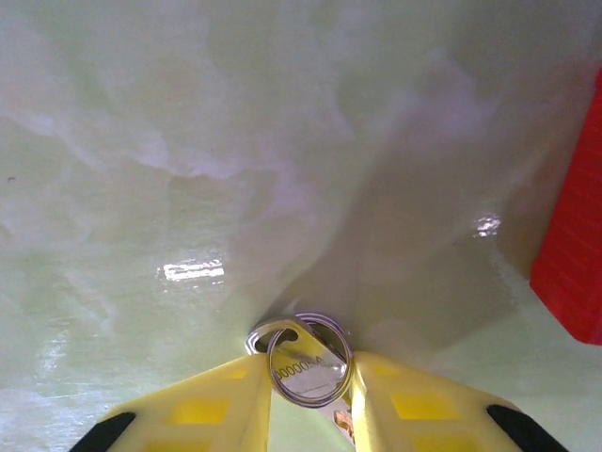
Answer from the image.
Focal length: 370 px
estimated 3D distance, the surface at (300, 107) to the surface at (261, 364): 5.6cm.
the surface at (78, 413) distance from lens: 11.3cm.
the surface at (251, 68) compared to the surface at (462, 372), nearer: The surface at (251, 68).
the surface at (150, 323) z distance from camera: 9.6cm.
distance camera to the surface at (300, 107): 7.1cm.
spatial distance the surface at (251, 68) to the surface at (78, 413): 11.6cm.
